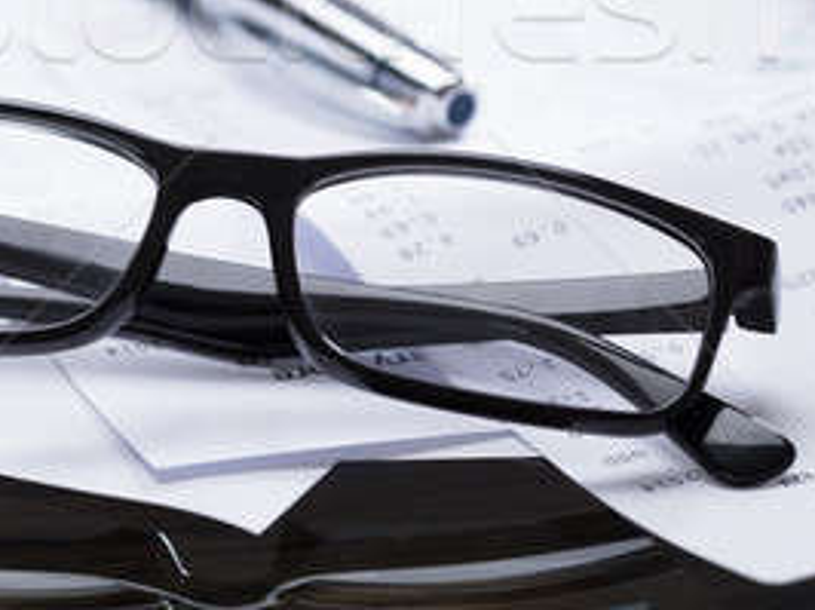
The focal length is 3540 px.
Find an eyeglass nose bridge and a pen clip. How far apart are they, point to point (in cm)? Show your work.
Eyeglass nose bridge: pixel (228, 182), depth ≈ 44.2 cm
Pen clip: pixel (329, 47), depth ≈ 51.2 cm
Difference across the image ≈ 2.0 cm
Depth difference = 51.2 - 44.2 = 7.0 cm
Distance = sqrt(difference across the image^2 + depth difference^2) = sqrt(2.0^2 + 7.0^2) = 7.3 cm
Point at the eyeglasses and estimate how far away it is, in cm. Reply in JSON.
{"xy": [323, 283], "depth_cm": 44.2}
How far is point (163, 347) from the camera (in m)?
0.448
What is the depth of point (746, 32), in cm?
53.2
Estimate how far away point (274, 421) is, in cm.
43.4
